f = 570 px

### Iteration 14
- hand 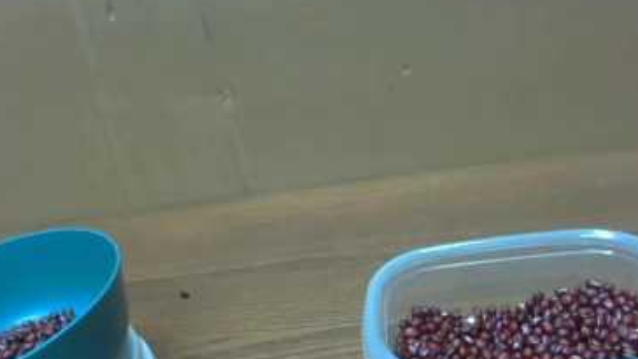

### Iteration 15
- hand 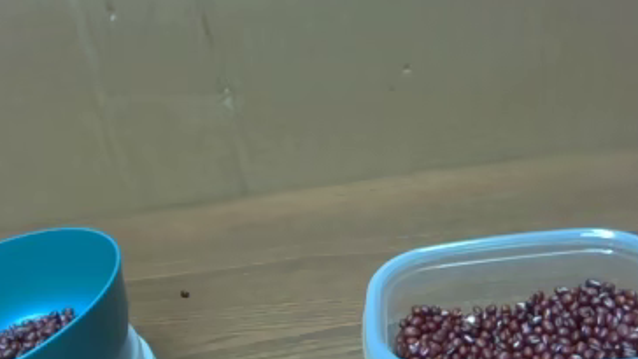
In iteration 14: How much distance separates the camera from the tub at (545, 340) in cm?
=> 30 cm.
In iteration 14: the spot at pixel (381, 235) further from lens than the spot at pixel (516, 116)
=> No.
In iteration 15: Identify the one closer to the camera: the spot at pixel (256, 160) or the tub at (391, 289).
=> The tub at (391, 289).
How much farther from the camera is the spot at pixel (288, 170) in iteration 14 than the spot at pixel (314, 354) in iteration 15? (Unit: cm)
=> 26 cm.
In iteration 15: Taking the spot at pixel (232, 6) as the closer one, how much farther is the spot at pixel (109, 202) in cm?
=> 10 cm.
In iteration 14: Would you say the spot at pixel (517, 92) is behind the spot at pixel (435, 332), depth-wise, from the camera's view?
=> Yes.
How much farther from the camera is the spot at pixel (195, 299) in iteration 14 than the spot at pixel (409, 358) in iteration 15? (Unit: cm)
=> 17 cm.
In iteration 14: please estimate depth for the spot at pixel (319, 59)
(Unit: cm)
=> 58 cm.
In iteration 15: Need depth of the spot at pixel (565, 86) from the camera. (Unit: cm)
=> 57 cm.
